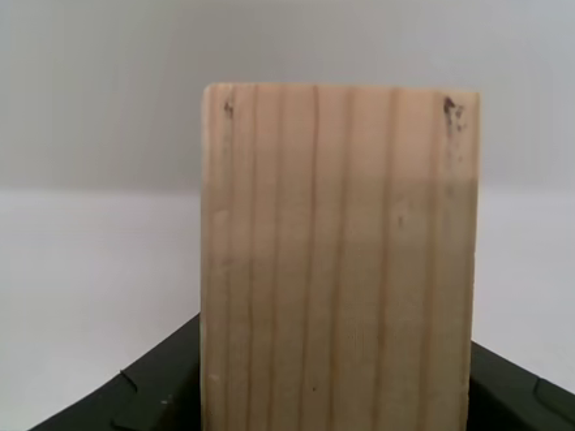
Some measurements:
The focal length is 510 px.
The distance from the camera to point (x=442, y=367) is 71 millimeters.
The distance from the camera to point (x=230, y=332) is 72 millimeters.
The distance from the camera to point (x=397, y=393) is 72 millimeters.
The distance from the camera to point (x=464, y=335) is 71 millimeters.
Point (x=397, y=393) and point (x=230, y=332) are 25 millimeters apart.
